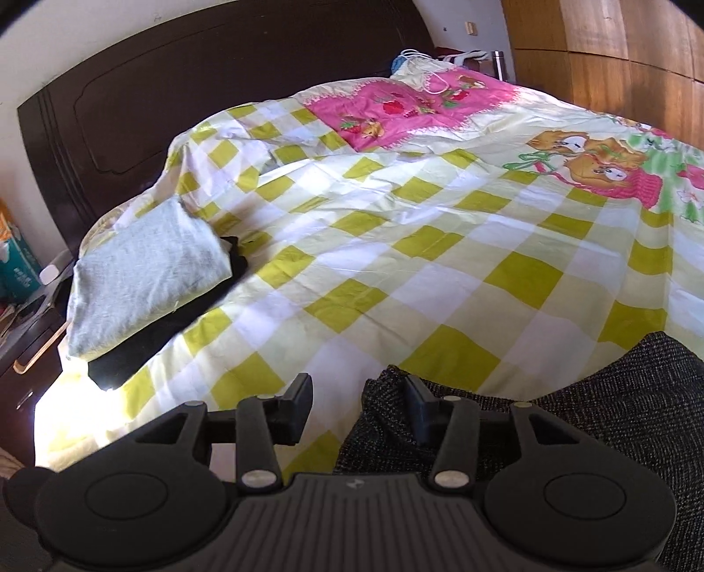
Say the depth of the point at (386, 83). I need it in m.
0.792 metres
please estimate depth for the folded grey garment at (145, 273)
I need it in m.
0.343 metres
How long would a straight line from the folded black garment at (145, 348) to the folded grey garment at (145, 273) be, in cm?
9.3 centimetres
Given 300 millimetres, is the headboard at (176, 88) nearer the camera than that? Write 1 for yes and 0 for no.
0
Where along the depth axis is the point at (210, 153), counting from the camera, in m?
0.608 metres
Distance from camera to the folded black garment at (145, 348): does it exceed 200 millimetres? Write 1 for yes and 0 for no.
1
